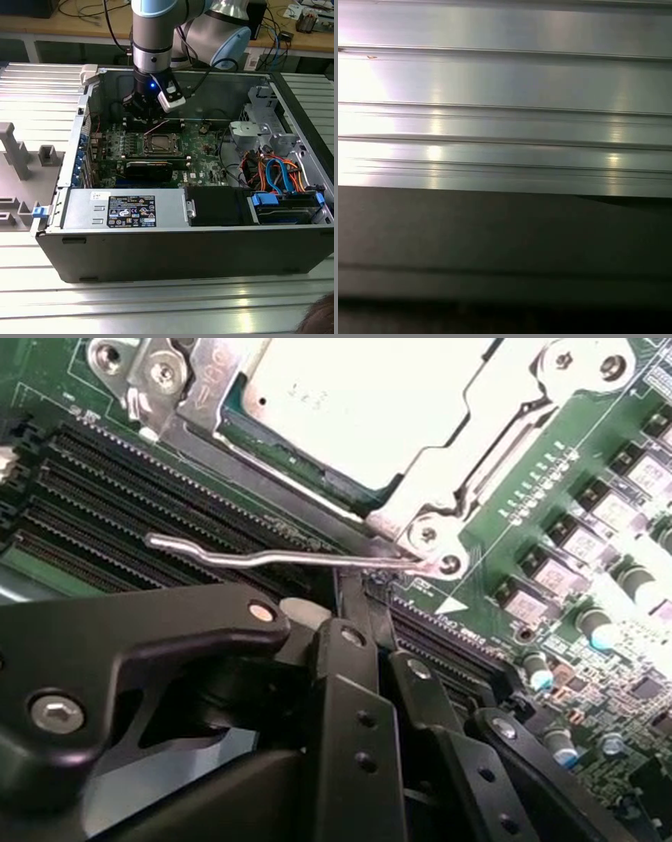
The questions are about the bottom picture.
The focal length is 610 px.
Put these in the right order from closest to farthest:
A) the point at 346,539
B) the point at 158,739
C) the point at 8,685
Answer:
1. the point at 8,685
2. the point at 158,739
3. the point at 346,539

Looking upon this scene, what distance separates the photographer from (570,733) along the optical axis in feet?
0.618

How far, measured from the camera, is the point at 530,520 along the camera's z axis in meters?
0.154

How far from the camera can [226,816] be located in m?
0.071

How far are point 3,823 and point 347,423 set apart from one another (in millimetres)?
102

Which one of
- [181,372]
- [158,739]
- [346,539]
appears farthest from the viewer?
[346,539]

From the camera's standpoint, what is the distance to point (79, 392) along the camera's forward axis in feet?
0.445

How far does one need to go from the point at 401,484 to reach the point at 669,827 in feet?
0.429

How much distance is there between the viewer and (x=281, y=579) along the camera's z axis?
0.520 feet

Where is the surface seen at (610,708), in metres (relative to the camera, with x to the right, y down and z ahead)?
(0.083, 0.036, 0.184)

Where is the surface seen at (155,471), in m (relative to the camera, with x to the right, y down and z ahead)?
(-0.043, -0.028, 0.143)

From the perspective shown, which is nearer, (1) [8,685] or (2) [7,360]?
(1) [8,685]

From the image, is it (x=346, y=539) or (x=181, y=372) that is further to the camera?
(x=346, y=539)

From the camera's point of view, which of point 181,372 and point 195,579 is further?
point 195,579

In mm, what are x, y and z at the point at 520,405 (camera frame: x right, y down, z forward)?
(40, -40, 135)

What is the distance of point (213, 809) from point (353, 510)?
0.304 ft

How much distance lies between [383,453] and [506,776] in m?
0.075

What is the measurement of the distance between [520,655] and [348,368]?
0.094m

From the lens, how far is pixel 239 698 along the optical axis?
0.107 metres

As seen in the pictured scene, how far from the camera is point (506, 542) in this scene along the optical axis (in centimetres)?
15.7

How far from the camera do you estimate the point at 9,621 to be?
7.7 cm

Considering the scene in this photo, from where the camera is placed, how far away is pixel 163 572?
0.509 feet

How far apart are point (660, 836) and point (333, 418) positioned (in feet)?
0.512
